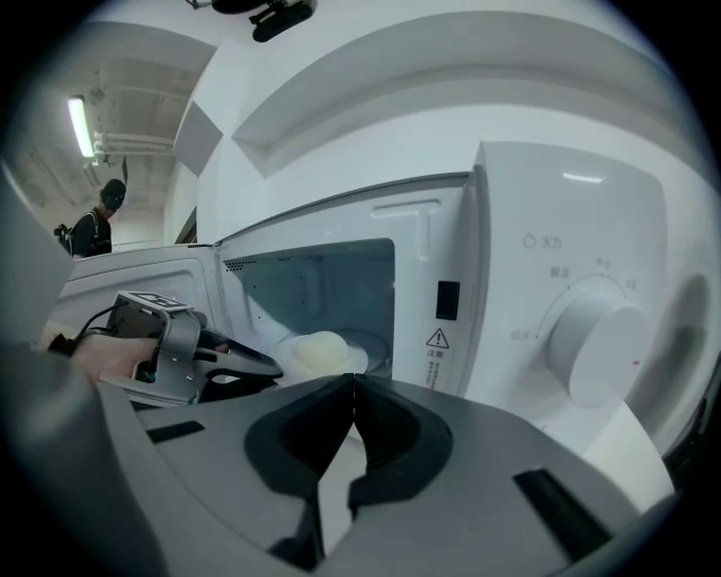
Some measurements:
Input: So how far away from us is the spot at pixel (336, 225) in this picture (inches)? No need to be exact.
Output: Estimated at 4 inches.
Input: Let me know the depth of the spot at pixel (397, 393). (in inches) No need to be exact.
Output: It's about 3 inches away.
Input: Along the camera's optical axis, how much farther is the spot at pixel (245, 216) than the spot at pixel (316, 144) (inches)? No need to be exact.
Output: by 4 inches
